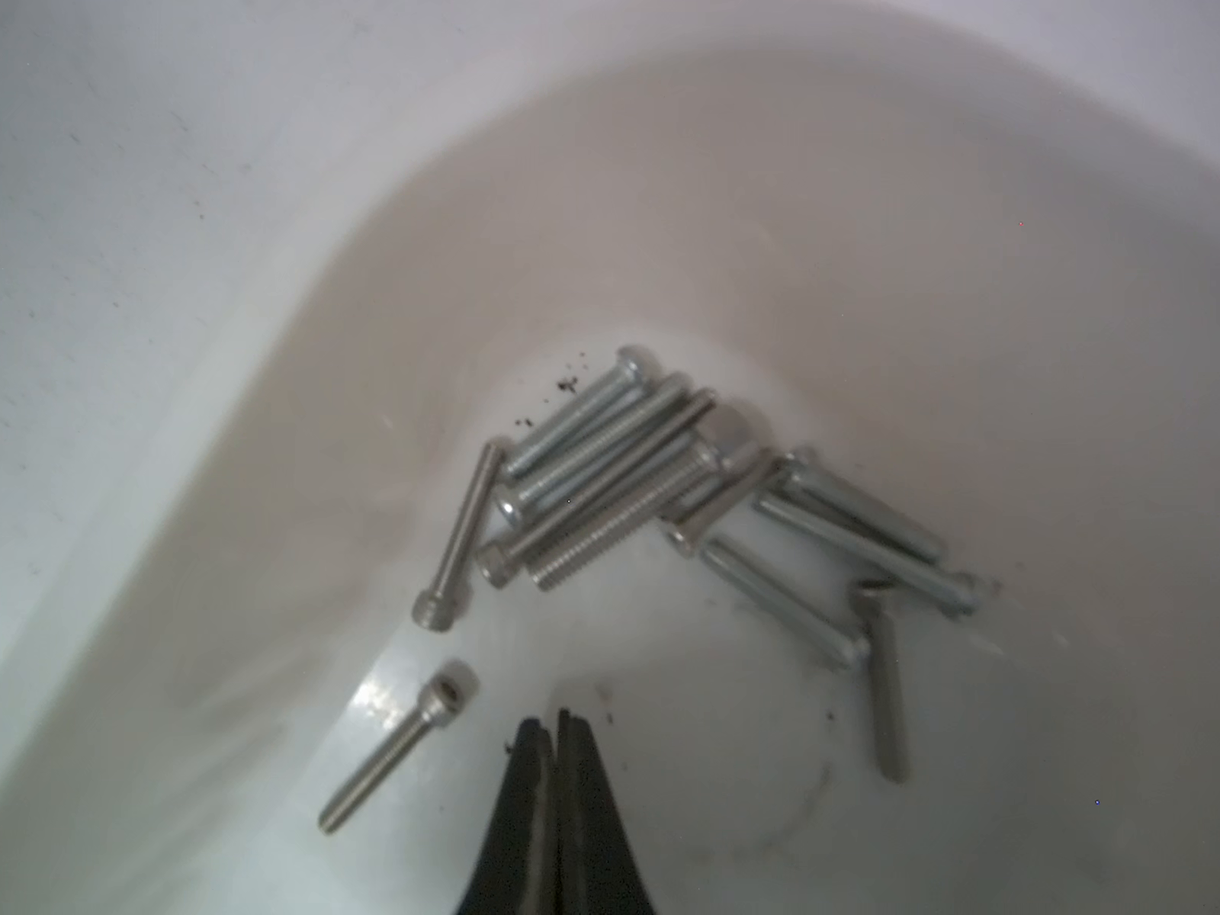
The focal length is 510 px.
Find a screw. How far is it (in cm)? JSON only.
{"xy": [440, 700], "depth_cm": 9.8}
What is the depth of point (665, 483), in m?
0.101
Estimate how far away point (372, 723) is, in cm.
10.1
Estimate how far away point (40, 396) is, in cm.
11.3
